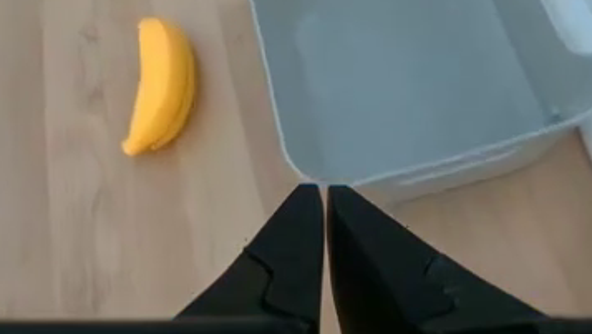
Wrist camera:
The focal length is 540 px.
[request] Which side of the tupperware is the banana on, left or right?
[reply] left
[request] Splitting the image with a vertical line between the tupperware and the banana, is the tupperware in the left or right part?
[reply] right
